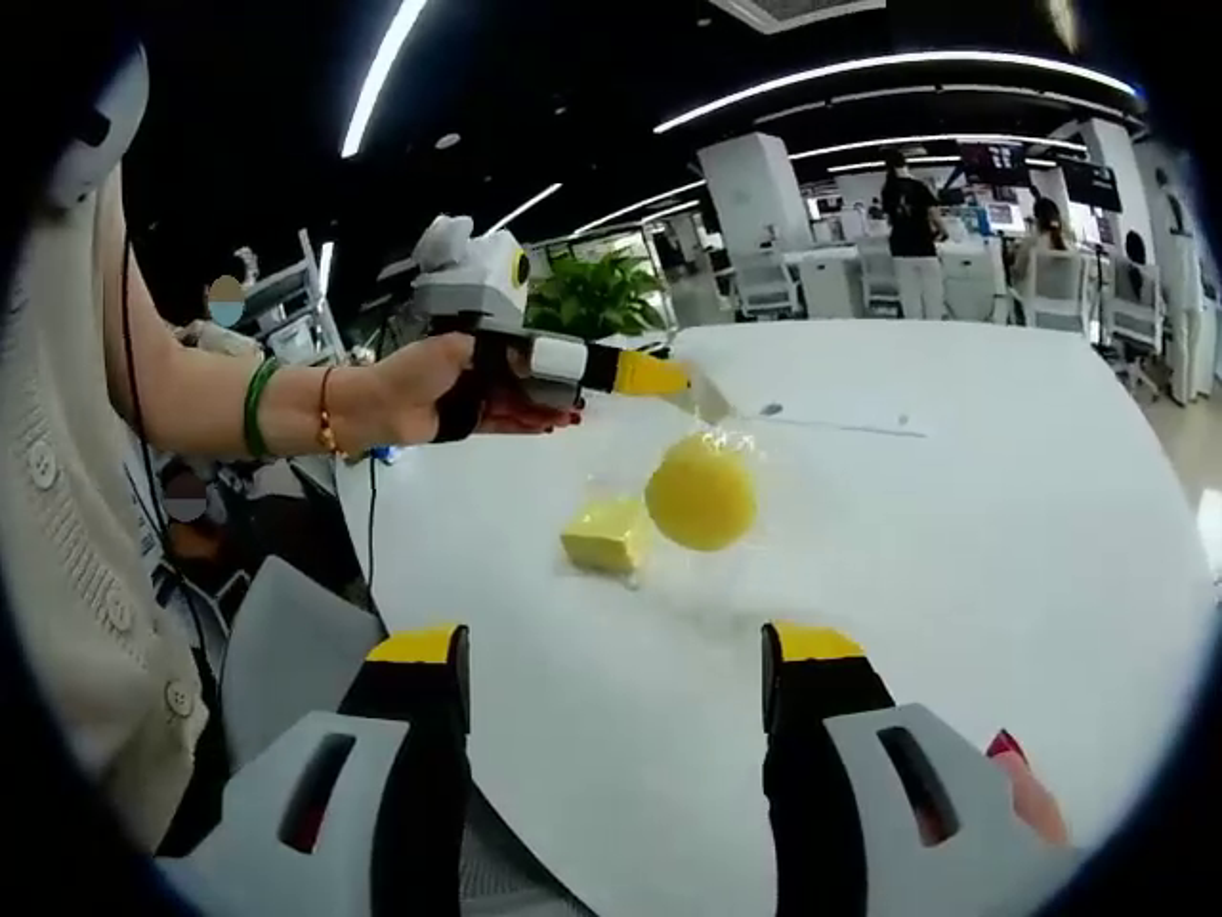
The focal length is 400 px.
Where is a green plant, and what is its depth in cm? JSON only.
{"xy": [592, 300], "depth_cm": 83.1}
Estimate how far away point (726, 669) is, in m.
0.259
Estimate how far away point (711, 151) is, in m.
4.200
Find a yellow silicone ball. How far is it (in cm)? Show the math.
Location: (701, 491)
Edges: (674, 541), (734, 450)
Apparent span = √((734 − 674)² + (541 − 450)²) = 109 px
True span ≈ 7.1 cm
Depth = focal length × true span ÷ apparent span = 400 × 7.1 ÷ 109 = 26.1 cm
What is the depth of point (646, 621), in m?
0.327
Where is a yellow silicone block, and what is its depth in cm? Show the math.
Location: (604, 539)
Edges: (562, 536), (648, 536)
Apparent span = 648 − 562 = 86 px
True span ≈ 9.1 cm
Depth = focal length × true span ÷ apparent span = 400 × 9.1 ÷ 86 = 42.3 cm
